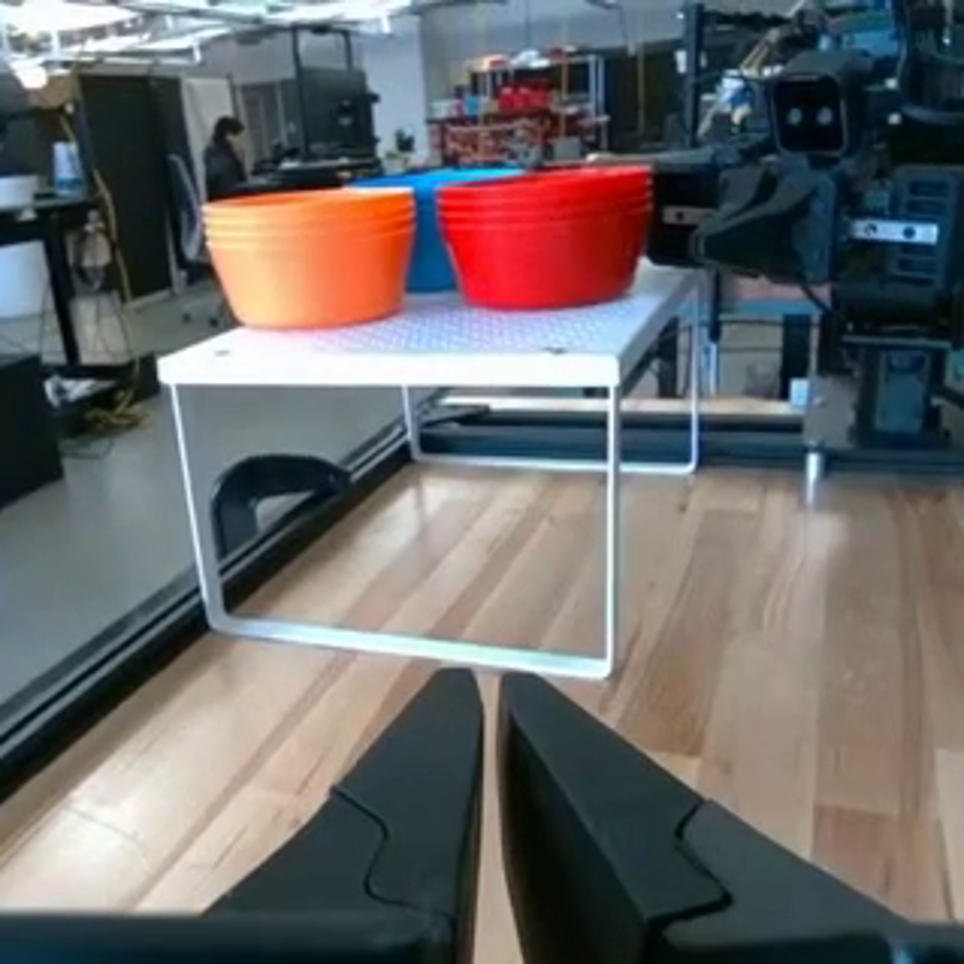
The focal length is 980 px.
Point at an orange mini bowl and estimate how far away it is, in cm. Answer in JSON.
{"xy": [315, 282], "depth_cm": 50.7}
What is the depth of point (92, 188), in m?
3.610
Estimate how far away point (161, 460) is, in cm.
343.9
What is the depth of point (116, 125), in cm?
353.7
